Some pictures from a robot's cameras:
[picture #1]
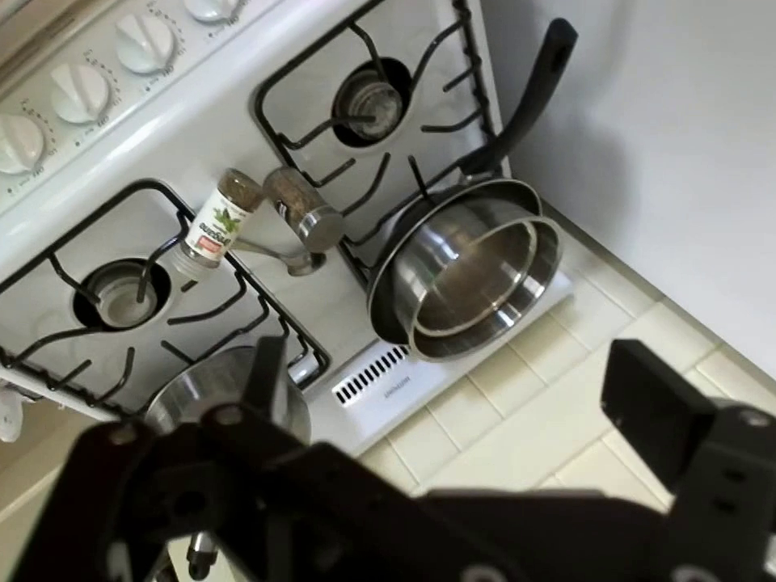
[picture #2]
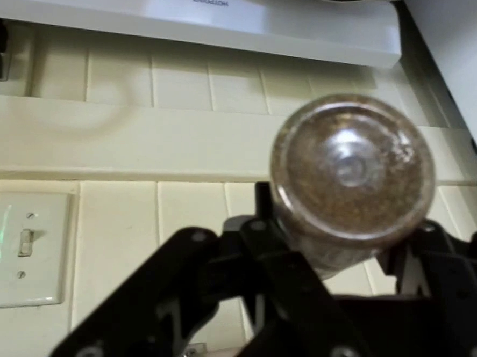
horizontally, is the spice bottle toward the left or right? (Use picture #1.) Left
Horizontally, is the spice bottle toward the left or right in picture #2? Right
